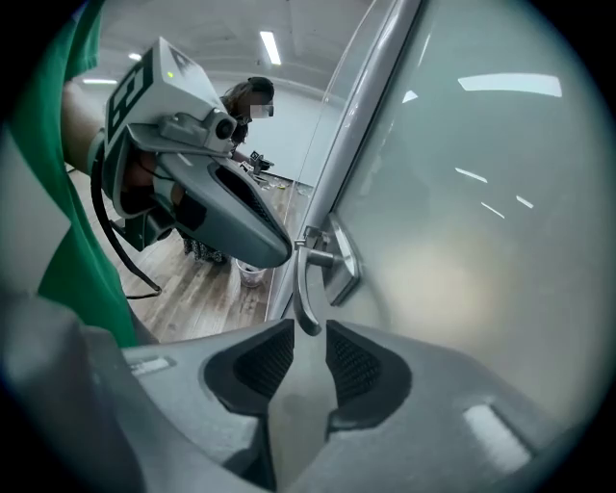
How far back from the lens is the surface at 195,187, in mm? Approximately 69 millimetres
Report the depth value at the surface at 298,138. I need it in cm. Approximately 359.6 centimetres
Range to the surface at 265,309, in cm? Approximately 117.9 centimetres
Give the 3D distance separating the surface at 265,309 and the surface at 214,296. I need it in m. Approximately 0.488 metres
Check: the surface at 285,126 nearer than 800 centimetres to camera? Yes
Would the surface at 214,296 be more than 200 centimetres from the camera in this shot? No
